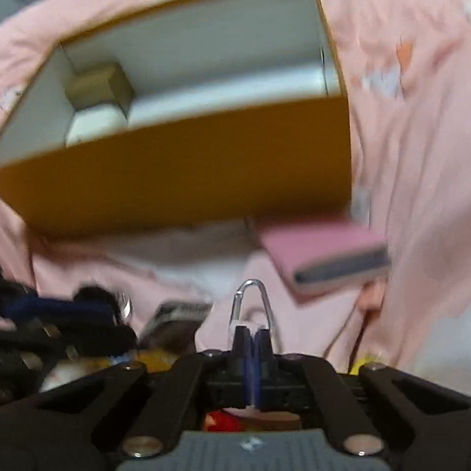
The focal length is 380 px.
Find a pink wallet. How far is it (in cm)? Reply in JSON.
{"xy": [319, 255], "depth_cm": 23.9}
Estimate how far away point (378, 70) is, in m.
0.34
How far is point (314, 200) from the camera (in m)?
0.28
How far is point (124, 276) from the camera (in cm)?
30.1
